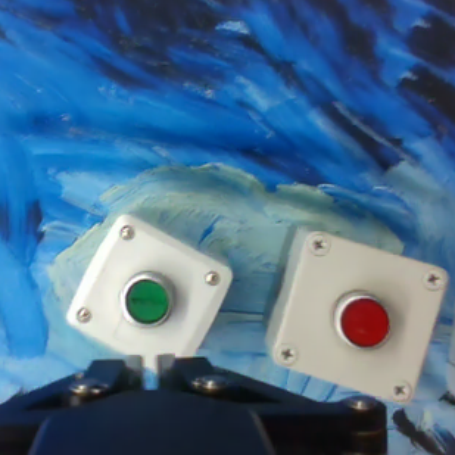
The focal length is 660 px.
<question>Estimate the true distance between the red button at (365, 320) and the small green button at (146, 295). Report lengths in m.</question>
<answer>0.109m</answer>
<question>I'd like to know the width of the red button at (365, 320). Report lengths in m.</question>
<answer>0.024m</answer>
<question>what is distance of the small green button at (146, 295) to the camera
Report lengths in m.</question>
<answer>0.342m</answer>
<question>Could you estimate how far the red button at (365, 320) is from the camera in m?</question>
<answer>0.325m</answer>
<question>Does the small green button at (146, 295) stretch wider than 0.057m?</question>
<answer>no</answer>
